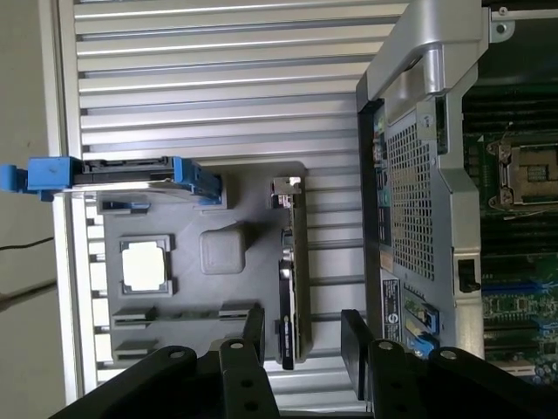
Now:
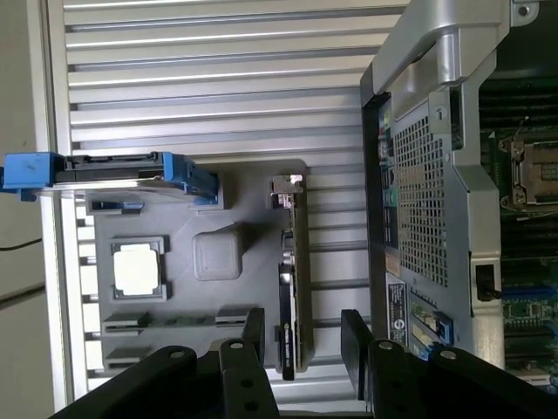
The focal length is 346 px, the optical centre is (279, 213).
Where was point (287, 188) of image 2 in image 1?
[286, 190]
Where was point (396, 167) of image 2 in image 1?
[389, 169]
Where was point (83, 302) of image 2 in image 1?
[92, 297]
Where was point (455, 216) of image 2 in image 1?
[440, 215]
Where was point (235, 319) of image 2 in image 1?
[238, 312]
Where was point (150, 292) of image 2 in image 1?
[156, 288]
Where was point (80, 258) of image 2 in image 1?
[90, 256]
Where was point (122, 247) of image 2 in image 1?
[130, 245]
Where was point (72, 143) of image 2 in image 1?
[82, 146]
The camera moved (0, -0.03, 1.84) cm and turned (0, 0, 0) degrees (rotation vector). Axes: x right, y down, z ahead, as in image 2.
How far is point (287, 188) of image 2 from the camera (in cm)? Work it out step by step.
Same point in image 1: (286, 190)
Lens distortion: small
Corrected for the turn = (286, 190) rotated by (0, 0, 0) degrees = (286, 190)
Shift in y = 190 - 188 = 2 px, too small to triangulate
Estimated depth ≈ 22.9 cm
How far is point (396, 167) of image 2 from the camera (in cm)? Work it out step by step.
Same point in image 1: (389, 169)
Lens distortion: small
Corrected for the turn = (389, 169) rotated by (0, 0, 0) degrees = (389, 169)
Shift in x = 389 - 396 = -7 px, too small to triangulate
Estimated depth ≈ 28.9 cm
